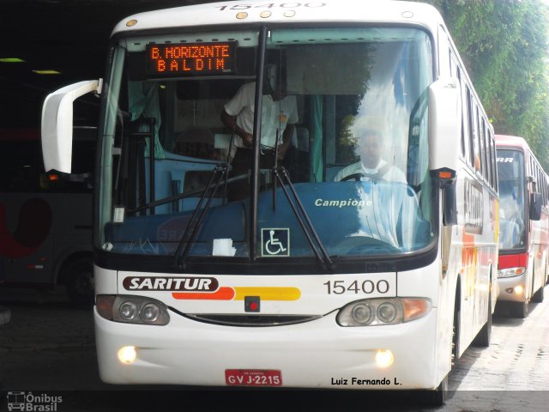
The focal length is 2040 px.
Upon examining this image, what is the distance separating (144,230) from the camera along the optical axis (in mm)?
14398

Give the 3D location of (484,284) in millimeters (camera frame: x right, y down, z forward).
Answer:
(2493, 933, 24219)

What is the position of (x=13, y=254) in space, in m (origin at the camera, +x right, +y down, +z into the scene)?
(-4.90, 0.91, 38.25)

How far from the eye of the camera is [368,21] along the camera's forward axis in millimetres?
14437

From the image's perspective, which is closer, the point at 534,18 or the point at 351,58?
the point at 351,58

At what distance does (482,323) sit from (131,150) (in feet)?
32.9

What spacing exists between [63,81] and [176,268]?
36689 millimetres

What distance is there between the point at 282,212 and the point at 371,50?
4.61ft

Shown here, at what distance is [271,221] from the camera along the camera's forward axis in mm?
13930

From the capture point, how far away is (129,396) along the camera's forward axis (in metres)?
17.5

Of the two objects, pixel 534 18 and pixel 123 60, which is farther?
pixel 534 18

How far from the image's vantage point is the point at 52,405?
16484mm

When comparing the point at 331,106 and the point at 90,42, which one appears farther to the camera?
the point at 90,42

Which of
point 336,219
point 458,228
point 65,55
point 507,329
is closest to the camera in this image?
point 336,219

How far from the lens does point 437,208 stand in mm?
14023

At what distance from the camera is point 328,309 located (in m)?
13.5

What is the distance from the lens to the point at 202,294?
543 inches

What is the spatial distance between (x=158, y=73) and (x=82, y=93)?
0.59m

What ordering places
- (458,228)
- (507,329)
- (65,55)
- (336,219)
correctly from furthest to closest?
(65,55), (507,329), (458,228), (336,219)

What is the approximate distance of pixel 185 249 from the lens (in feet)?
45.7

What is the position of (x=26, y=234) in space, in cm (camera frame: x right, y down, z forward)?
(-467, 54, 3834)

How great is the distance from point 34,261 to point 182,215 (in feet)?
79.1

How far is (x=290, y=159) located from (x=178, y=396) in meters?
4.04
